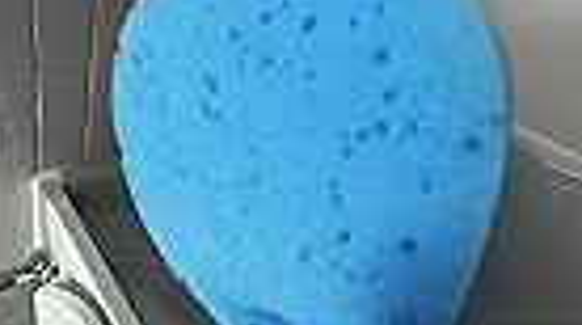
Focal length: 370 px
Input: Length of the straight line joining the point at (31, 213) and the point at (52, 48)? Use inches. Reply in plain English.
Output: From the point at (31, 213) to the point at (52, 48) it is 15.4 inches.
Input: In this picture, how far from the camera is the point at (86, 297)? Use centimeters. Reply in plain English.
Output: The distance between the lens and the point at (86, 297) is 61.1 centimeters.
